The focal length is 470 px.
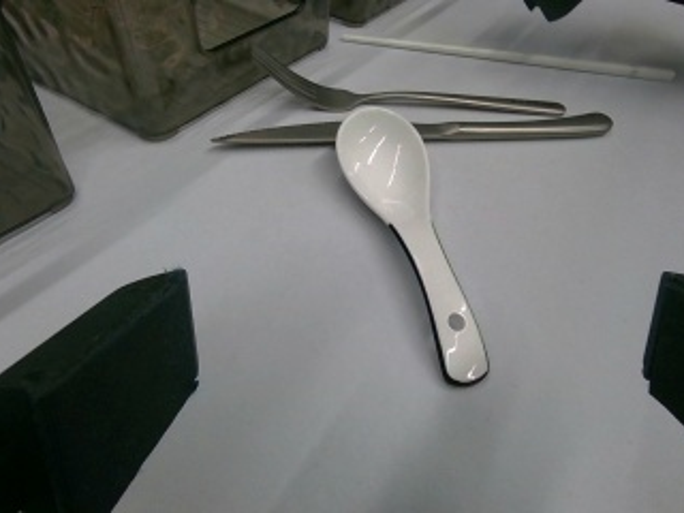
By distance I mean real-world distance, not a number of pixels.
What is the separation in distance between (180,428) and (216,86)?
172 millimetres

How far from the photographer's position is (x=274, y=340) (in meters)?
0.165

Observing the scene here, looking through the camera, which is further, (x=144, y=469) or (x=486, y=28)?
(x=486, y=28)

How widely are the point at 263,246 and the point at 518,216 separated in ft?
0.388

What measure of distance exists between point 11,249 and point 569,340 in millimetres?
214

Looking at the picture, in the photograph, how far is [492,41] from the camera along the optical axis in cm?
34.1

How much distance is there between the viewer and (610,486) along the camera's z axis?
13.7 centimetres

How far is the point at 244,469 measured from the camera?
136mm

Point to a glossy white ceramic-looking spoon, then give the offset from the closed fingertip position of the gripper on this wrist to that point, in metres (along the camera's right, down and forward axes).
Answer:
(411, 214), offset (0.011, -0.025, 0.082)

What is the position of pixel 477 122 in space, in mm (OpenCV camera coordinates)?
(76, -75, 254)

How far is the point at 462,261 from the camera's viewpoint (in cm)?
19.4

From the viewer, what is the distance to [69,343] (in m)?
0.063

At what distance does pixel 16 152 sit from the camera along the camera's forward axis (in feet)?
0.578

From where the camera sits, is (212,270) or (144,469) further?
(212,270)

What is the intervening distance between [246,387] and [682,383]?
121 mm

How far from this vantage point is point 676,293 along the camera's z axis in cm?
7.1

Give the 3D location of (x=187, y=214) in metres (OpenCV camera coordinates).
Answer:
(-0.065, -0.018, 0.202)

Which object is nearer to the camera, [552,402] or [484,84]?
[552,402]
